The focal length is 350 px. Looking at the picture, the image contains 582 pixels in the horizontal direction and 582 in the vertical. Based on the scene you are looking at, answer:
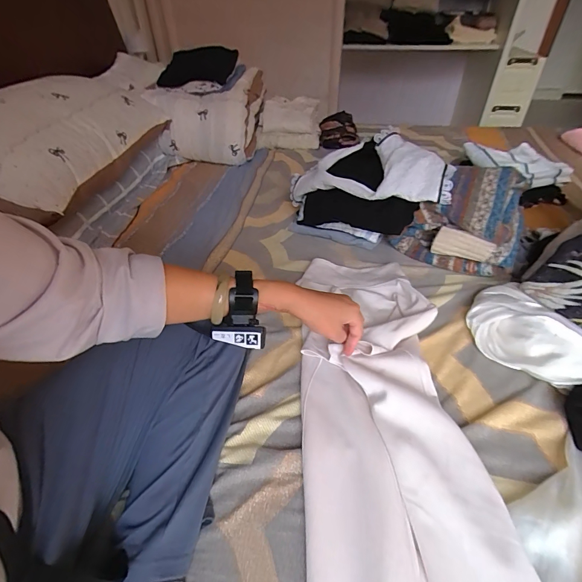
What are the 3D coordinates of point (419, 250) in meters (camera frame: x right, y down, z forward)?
(0.289, -0.090, 0.782)

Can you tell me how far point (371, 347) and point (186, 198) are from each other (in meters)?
0.779

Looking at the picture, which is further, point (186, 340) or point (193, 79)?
point (193, 79)

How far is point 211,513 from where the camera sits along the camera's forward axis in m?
0.419

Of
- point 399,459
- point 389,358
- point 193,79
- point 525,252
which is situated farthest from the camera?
point 193,79

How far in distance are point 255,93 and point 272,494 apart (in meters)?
1.338

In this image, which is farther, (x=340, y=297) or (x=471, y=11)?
(x=471, y=11)

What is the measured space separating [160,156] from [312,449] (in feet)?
3.577

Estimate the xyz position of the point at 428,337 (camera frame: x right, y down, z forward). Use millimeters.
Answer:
(239, 81, 601)

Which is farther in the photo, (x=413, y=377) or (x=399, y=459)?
(x=413, y=377)

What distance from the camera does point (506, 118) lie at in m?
1.919

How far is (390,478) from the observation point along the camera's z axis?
409mm

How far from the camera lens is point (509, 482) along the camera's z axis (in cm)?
42.8

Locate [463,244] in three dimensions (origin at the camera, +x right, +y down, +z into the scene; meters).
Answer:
(0.356, -0.096, 0.715)

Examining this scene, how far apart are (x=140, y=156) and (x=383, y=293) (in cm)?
90.0

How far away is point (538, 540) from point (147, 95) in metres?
1.441

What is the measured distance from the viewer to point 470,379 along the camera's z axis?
54.2 cm

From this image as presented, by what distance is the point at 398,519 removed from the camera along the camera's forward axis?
1.245ft

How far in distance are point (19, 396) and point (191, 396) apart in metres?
0.226

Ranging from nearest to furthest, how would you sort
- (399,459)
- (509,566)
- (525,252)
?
(509,566), (399,459), (525,252)

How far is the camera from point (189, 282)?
41.8 cm

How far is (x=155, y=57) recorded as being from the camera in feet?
6.067

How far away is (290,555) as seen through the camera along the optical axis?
1.239 feet
